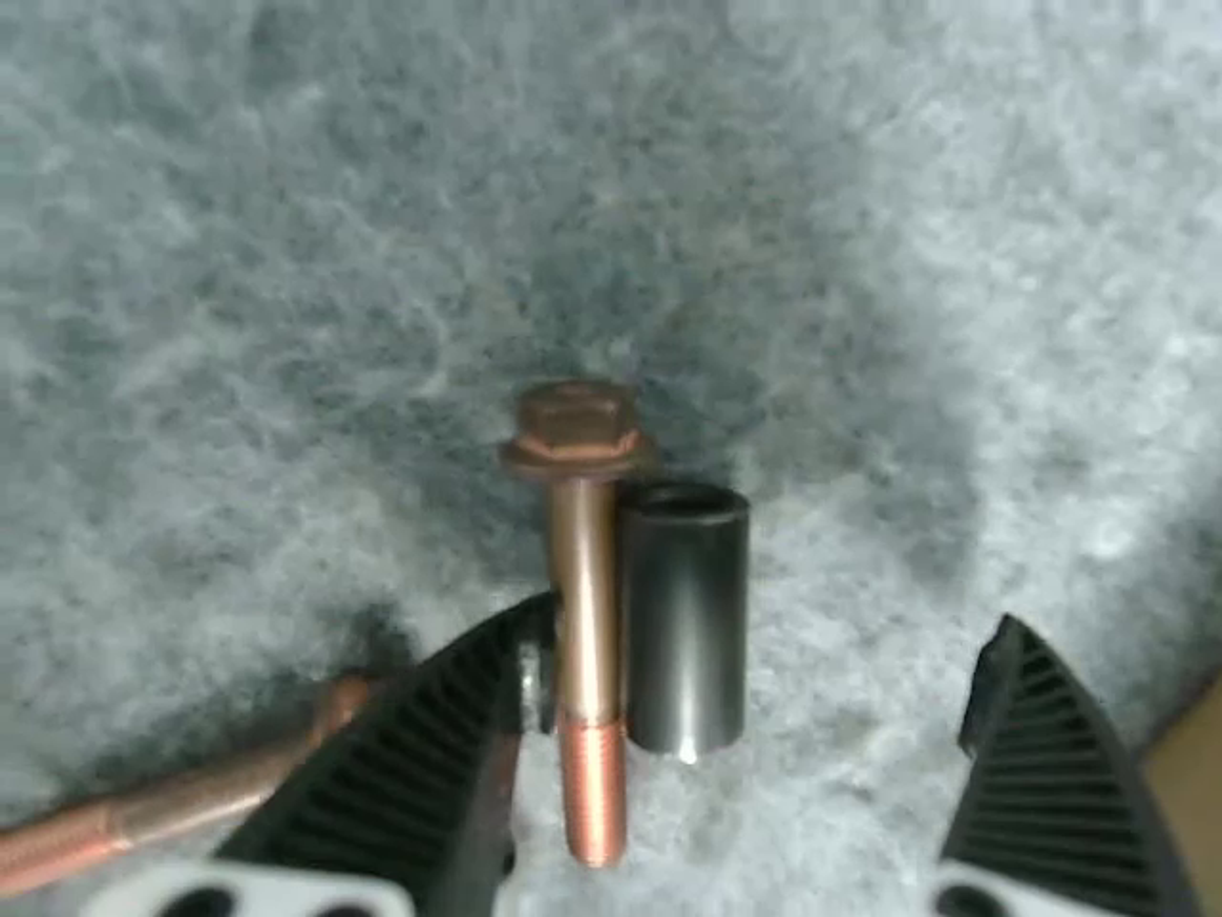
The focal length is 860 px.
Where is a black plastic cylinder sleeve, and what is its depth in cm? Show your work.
Location: (684, 543)
Opposite edges: (684, 482), (684, 759)
Size in the image = 759 - 482 = 277 px
True size: about 3.7 cm
Depth = focal length * true size / size in the image = 860 * 3.7 / 277 = 11.5 cm
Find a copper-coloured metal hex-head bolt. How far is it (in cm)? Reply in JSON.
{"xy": [579, 440], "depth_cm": 10.4}
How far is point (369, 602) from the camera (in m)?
0.127
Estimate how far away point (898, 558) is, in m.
0.130
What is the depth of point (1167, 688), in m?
0.138
